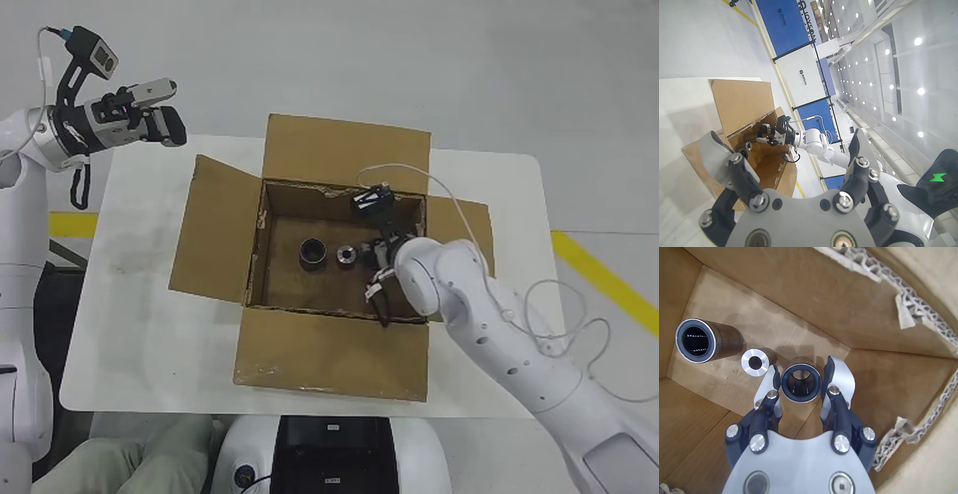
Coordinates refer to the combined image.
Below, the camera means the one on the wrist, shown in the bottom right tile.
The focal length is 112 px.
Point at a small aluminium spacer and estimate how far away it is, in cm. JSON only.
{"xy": [755, 362], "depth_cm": 15.7}
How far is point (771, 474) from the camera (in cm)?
4.8
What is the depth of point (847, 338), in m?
0.154
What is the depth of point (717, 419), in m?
0.185
